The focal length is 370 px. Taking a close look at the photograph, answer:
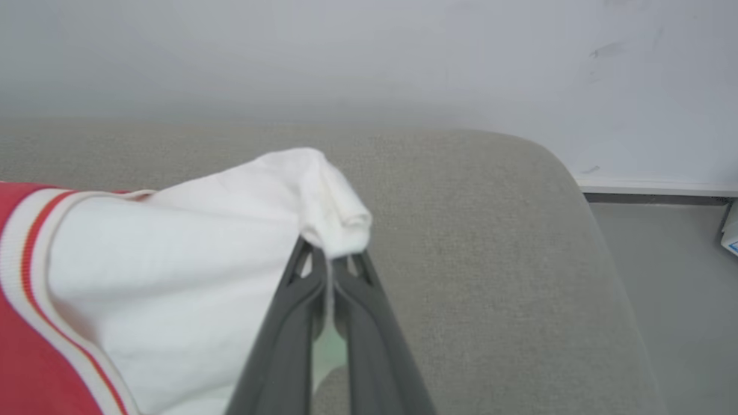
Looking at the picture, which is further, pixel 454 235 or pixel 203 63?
pixel 203 63

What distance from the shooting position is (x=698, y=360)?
1.919ft

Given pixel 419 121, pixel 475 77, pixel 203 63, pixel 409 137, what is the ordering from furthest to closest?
1. pixel 419 121
2. pixel 475 77
3. pixel 203 63
4. pixel 409 137

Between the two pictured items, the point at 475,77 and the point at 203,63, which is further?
the point at 475,77

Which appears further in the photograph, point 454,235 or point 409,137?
point 409,137

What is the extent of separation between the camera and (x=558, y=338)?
30.9 centimetres

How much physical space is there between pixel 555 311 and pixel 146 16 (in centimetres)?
53.9

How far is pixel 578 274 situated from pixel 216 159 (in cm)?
35.7

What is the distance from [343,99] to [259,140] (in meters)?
0.215

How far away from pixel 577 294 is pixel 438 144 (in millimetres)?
195

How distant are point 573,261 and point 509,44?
305 mm

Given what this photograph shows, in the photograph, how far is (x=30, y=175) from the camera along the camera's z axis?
307 mm

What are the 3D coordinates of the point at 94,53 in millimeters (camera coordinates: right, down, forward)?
(-363, -206, 436)

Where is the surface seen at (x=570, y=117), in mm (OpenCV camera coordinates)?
(327, -148, 629)

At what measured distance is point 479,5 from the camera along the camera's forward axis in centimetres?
45.4

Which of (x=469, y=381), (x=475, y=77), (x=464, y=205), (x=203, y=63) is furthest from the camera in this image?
(x=475, y=77)

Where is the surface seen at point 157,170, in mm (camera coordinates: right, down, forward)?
(-205, -36, 331)

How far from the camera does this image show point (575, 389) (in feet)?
0.944

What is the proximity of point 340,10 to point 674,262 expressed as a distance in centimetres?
71.0

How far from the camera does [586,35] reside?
20.03 inches

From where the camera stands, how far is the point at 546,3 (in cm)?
46.4

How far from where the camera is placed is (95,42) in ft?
1.394

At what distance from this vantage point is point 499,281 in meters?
0.326
